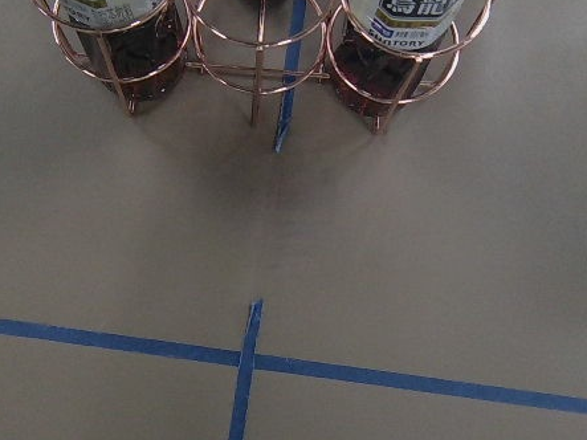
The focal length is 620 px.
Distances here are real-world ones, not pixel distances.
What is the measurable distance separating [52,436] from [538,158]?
1.267ft

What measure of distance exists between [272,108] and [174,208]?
0.10m

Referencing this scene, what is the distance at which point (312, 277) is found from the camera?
423 mm

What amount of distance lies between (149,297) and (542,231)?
280 mm

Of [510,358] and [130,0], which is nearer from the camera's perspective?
[130,0]

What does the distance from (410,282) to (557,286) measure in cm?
10.5

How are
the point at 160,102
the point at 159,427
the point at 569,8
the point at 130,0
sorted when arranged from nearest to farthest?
the point at 130,0 → the point at 159,427 → the point at 160,102 → the point at 569,8

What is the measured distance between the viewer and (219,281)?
1.371 feet

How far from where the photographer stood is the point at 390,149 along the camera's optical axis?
1.475ft

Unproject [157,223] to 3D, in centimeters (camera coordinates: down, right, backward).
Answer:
(0.2, -9.4, -42.5)

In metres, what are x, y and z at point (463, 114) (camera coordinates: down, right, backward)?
(-0.078, 0.126, -0.460)

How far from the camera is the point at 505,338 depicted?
1.382ft

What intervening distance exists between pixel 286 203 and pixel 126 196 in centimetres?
11.1

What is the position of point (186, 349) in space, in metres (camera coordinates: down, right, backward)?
(0.085, -0.071, -0.406)

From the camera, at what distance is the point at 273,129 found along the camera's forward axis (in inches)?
17.61

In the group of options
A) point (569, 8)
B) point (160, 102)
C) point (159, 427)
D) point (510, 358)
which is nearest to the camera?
point (159, 427)

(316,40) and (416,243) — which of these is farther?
(316,40)

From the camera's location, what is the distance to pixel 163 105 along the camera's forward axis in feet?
1.46

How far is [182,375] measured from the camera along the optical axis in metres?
0.40

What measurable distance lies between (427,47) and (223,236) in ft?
0.59

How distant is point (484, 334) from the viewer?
16.58 inches

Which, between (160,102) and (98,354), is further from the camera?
(160,102)

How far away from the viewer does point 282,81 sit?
456mm
